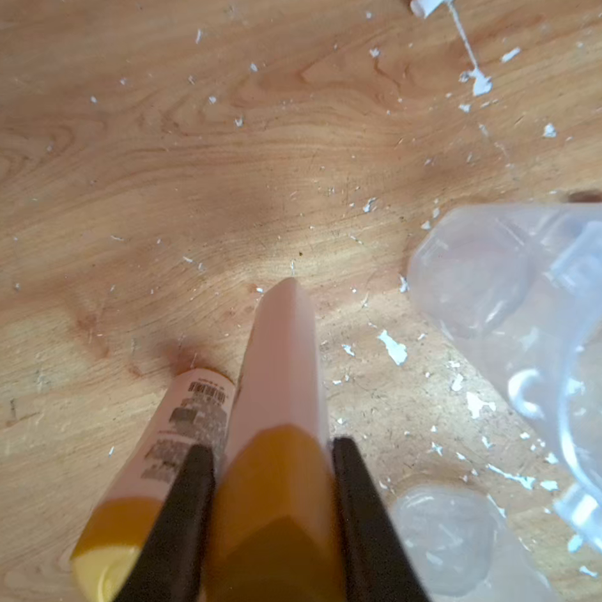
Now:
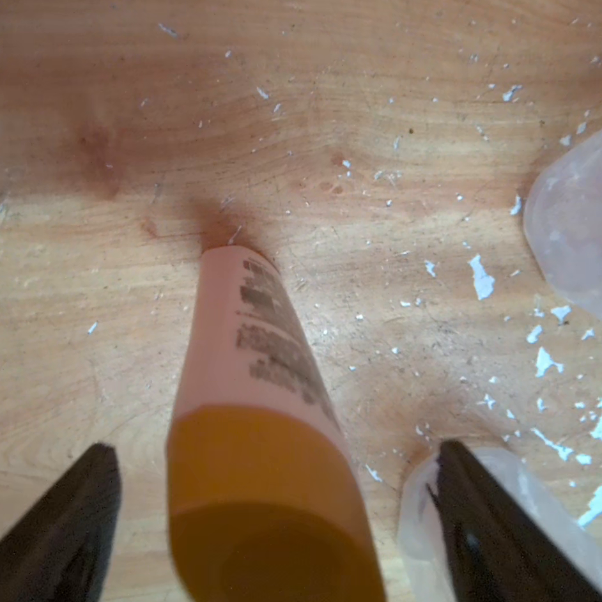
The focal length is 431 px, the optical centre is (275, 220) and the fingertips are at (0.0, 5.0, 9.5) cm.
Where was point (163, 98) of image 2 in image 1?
[124, 281]
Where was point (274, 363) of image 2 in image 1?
[164, 465]
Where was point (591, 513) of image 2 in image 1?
[579, 536]
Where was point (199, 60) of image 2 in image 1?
[141, 251]
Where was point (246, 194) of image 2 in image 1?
[194, 330]
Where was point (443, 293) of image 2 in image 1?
[365, 366]
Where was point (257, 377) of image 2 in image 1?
[146, 477]
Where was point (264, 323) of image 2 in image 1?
[176, 436]
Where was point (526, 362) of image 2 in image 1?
[459, 407]
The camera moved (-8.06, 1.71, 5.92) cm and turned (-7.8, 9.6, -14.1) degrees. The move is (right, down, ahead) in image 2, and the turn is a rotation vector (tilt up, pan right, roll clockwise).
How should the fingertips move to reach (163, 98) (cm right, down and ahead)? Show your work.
In image 1: (124, 281)
Lens distortion: small
Corrected for the turn = (124, 281) rotated by (7.8, -9.6, 14.1) degrees = (34, 174)
Parallax in x = 34 - 163 = -129 px
Pixels from centre = 34 - 275 = -241 px
Depth = (focal length * move right - pixels from centre * move ahead) / parallax = (431 * (-8.06) - (-241) * 5.92) / (-129) = (-3473.86 - (-1426.72)) / (-129) = -2047.14 / (-129) = 15.9 cm
Right of the camera ≈ -4.1 cm
Down from the camera ≈ -4.2 cm
From the fingertips = (right, down, depth) - fingertips = (-4.1, -4.2, 15.9) - (0.0, 5.0, 9.5) = (-4.1, -9.2, 6.4) cm
Between the fingers? no
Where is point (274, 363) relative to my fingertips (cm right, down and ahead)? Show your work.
In image 1: (164, 465)
Lens distortion: small
Corrected for the turn = (164, 465) rotated by (7.8, -9.6, 14.1) degrees = (42, 364)
Parallax in x = 42 - 274 = -232 px
Pixels from centre = 42 - 275 = -233 px
Depth = (focal length * move right - pixels from centre * move ahead) / parallax = (431 * (-8.06) - (-233) * 5.92) / (-232) = (-3473.86 - (-1379.36)) / (-232) = -2094.5 / (-232) = 9.0 cm
Right of the camera ≈ 0.0 cm
Down from the camera ≈ 2.8 cm
From the fingertips = (right, down, depth) - fingertips = (0.0, 2.8, 9.0) - (0.0, 5.0, 9.5) = (0.0, -2.2, -0.5) cm
Between the fingers? no
